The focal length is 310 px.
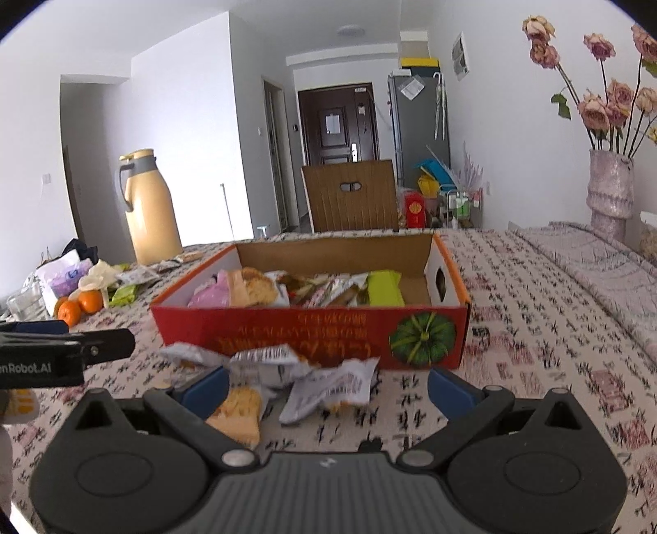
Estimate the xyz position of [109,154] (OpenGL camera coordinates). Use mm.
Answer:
(-2669, 1724, -2688)

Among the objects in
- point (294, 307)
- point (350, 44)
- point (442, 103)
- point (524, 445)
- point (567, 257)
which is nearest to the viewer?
point (524, 445)

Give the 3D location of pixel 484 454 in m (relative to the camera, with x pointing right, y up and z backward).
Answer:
(0.033, -0.033, -0.052)

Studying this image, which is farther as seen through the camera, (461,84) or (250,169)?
(250,169)

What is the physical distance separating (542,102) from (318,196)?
41.01 inches

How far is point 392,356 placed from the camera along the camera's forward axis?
0.265m

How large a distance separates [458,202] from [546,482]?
2040 millimetres

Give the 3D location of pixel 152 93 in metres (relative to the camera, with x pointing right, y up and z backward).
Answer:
(-1.906, 2.179, -2.322)

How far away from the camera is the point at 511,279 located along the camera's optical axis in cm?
41.9

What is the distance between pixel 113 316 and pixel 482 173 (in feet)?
6.950

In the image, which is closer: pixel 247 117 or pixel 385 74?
pixel 247 117

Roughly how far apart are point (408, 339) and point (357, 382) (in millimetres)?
65

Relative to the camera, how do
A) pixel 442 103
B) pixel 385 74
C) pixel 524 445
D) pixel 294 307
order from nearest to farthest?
1. pixel 524 445
2. pixel 294 307
3. pixel 442 103
4. pixel 385 74

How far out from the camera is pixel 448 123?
2505 millimetres

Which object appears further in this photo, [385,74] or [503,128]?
[385,74]

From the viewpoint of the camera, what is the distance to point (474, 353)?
0.920 ft

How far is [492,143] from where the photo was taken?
4.828 ft

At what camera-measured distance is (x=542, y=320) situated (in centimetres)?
31.1

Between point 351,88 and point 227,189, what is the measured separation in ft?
9.165

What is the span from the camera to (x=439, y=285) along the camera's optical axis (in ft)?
1.140

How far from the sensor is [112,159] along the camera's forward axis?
2.711 m

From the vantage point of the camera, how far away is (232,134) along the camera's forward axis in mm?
2489

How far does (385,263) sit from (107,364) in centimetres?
42.6
